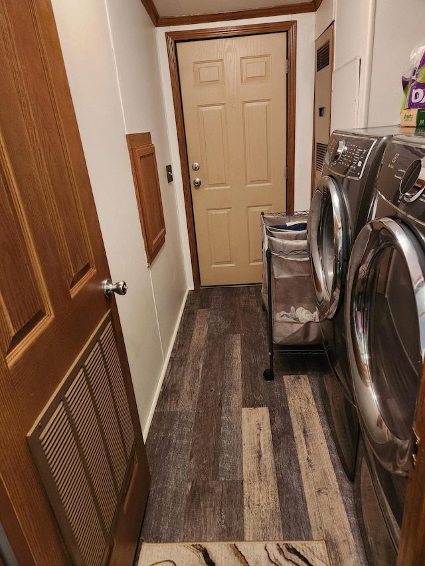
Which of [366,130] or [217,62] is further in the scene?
[217,62]

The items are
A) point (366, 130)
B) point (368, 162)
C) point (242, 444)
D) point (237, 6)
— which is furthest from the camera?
point (237, 6)

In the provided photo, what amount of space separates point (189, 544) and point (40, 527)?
78 cm

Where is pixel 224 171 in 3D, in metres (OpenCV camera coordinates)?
(0.10, -0.88, 2.95)

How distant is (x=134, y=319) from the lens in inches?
68.1

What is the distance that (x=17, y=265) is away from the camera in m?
0.70

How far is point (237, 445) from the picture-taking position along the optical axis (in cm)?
168

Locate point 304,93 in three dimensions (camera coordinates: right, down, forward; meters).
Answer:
(0.67, -1.37, 2.71)

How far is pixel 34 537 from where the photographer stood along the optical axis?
2.30ft

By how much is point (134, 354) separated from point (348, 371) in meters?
0.94

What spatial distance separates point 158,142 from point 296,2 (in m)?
1.30

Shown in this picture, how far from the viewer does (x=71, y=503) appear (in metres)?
0.83

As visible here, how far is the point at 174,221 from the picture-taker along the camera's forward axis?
2875 millimetres

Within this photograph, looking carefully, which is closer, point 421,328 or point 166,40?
point 421,328

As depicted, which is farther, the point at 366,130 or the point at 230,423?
the point at 230,423

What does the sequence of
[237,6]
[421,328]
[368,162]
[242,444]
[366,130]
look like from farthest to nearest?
1. [237,6]
2. [242,444]
3. [366,130]
4. [368,162]
5. [421,328]

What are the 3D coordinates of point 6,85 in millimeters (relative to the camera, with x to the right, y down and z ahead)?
(-387, -370, 702)

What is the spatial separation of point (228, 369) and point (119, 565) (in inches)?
47.2

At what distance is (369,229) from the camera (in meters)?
0.87

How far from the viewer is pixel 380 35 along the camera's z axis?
154cm

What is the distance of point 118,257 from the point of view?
5.07ft

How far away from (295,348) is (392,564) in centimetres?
140

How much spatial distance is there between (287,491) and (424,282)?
1.17 meters
